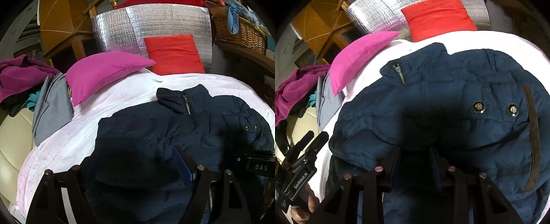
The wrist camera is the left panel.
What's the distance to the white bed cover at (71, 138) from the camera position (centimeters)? ~31.6 centimetres
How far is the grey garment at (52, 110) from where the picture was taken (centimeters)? ~39.1 centimetres
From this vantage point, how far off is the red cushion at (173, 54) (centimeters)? ~61.4 centimetres
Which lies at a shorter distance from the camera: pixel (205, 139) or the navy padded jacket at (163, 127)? Pixel (205, 139)
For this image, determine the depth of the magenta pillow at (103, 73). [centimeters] ~36.5 centimetres
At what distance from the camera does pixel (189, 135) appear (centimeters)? ~17.3 centimetres
